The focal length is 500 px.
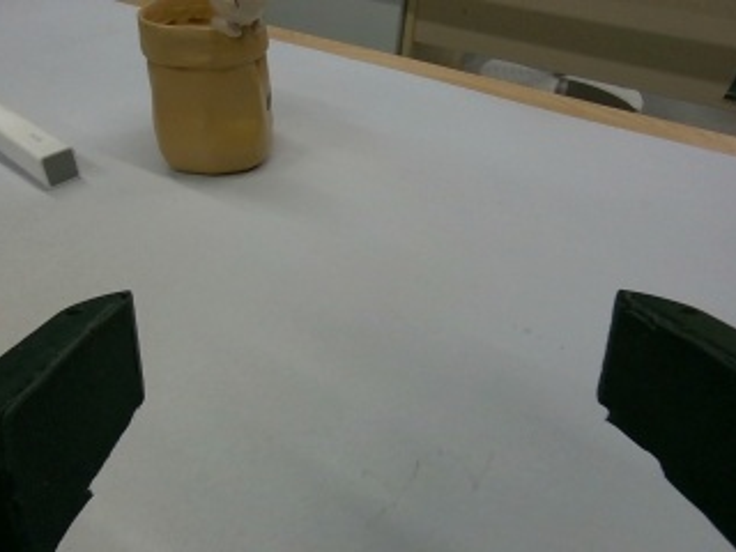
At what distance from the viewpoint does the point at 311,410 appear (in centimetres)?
17.1

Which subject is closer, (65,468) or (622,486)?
(65,468)

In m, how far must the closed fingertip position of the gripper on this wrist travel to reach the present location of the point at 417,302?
0.106

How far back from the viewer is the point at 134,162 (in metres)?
0.281

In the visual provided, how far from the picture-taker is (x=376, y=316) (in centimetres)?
20.8

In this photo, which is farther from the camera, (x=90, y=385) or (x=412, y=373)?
(x=412, y=373)

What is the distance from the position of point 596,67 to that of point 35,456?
148.9 cm

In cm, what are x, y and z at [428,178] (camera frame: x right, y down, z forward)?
(3.5, -5.7, 29.6)

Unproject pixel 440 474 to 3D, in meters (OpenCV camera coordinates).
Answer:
(0.022, 0.062, 0.159)

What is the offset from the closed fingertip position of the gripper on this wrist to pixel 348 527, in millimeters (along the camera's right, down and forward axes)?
(-5, 66, 31)

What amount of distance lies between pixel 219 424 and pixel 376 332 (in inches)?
2.77

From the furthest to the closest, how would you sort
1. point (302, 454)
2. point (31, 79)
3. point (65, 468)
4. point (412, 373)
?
point (31, 79) > point (412, 373) > point (302, 454) > point (65, 468)

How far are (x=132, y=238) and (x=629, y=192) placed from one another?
0.902ft

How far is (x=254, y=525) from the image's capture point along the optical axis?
0.141 metres

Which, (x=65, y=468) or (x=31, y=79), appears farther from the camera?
(x=31, y=79)

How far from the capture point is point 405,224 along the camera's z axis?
0.259 meters

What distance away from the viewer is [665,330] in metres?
0.084

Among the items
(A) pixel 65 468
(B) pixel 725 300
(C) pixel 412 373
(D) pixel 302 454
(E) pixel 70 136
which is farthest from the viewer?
(E) pixel 70 136

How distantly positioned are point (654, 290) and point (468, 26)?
4.333 ft

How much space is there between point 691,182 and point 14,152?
1.283 ft

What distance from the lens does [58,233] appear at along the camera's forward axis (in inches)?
8.98

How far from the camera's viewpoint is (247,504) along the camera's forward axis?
14.5cm

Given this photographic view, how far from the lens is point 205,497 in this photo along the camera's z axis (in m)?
0.145

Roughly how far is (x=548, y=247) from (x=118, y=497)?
0.703 ft

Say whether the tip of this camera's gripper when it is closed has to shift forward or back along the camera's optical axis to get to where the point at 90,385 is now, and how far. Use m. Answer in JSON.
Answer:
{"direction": "back", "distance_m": 0.040}

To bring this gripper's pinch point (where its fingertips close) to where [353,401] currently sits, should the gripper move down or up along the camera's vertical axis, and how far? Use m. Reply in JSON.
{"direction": "down", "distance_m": 0.038}

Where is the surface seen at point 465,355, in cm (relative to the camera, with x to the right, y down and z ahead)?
(3.7, 3.1, 19.7)
